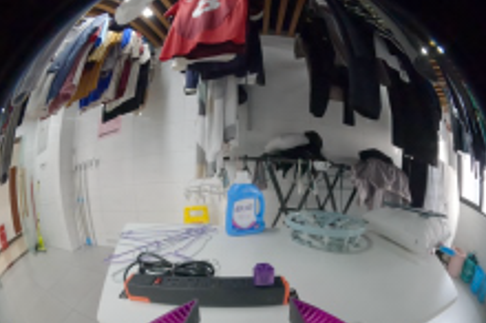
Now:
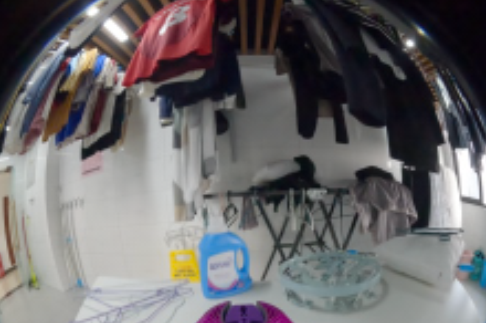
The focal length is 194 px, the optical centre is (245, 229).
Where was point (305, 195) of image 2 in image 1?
[312, 166]
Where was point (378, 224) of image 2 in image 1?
[374, 200]
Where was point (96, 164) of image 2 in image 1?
[113, 127]
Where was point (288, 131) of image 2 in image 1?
[301, 108]
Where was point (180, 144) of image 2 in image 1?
[204, 112]
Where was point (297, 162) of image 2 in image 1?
[306, 136]
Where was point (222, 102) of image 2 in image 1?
[244, 78]
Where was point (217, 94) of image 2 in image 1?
[241, 71]
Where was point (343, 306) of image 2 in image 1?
[334, 248]
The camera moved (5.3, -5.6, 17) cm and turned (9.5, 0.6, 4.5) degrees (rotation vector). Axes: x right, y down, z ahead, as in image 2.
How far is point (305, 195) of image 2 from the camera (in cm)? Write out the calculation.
In image 1: (312, 166)
Lens distortion: too large to triangulate
Depth by eye ≈ 110.7 cm
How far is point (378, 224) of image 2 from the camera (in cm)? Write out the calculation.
In image 1: (374, 200)
Lens distortion: too large to triangulate
Depth by eye ≈ 102.1 cm
